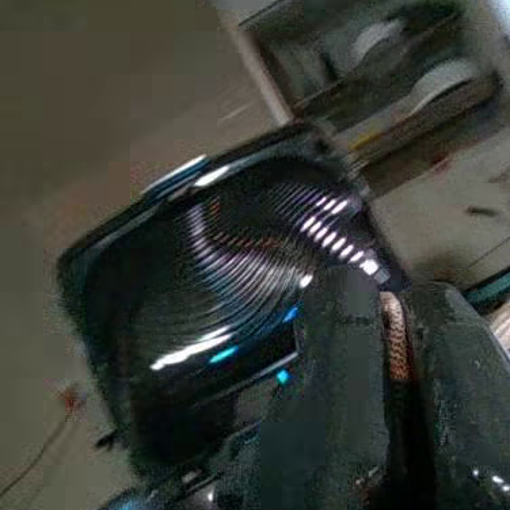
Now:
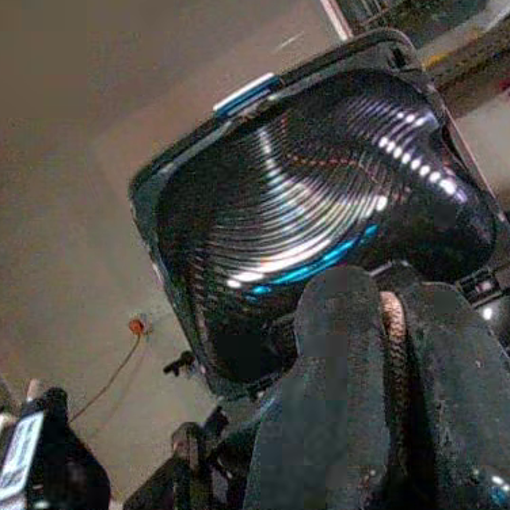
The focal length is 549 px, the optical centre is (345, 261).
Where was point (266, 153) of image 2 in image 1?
[196, 234]
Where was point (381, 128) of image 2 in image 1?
[305, 211]
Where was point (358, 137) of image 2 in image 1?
[284, 220]
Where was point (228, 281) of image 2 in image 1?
[154, 363]
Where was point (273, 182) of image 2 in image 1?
[202, 263]
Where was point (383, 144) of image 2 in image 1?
[306, 227]
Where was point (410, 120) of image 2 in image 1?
[331, 204]
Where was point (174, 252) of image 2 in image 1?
[100, 332]
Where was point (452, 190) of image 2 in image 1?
[371, 271]
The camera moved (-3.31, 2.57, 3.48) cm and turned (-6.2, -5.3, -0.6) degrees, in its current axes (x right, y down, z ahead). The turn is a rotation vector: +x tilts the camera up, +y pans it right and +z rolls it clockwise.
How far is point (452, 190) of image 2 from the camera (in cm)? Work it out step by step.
Match in image 1: (371, 271)
Lens distortion: small
With the camera's turn undone = (371, 271) rotated by (6.2, 5.3, 0.6) degrees = (423, 212)
Disparity in x = 423 - 452 = -29 px
Pixels from centre = 423 - 345 = 78 px
Depth = (focal length * move right - pixels from centre * move ahead) / disparity = (549 * (-3.31) - 78 * 3.48) / (-29) = (-1817.19 - 271.44) / (-29) = -2088.63 / (-29) = 72.0 cm
